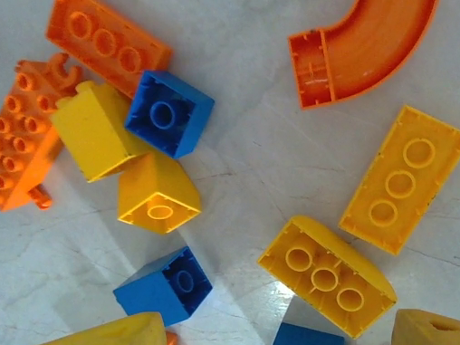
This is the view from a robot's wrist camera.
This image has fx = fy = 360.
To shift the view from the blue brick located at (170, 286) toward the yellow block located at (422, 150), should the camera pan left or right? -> right
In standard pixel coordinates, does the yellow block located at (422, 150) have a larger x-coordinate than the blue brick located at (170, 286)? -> yes
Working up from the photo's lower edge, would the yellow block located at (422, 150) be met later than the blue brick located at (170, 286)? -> yes
